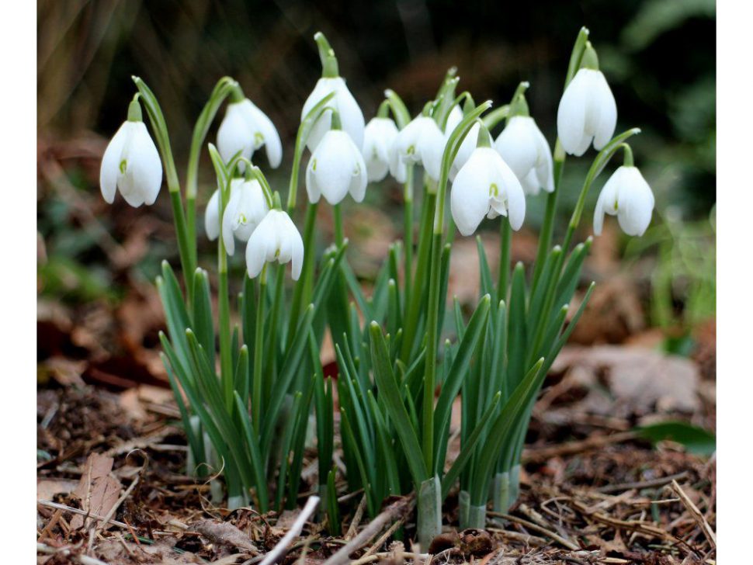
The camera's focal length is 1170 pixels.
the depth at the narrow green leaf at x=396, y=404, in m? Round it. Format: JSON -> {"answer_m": 0.30}
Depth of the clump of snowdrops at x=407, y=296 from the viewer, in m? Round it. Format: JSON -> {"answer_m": 0.34}
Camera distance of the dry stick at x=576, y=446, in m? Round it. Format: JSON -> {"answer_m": 0.43}
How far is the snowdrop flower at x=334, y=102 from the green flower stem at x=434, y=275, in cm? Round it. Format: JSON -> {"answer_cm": 6}
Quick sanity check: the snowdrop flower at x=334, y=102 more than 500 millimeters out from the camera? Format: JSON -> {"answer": false}
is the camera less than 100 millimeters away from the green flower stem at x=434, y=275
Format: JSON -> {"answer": false}
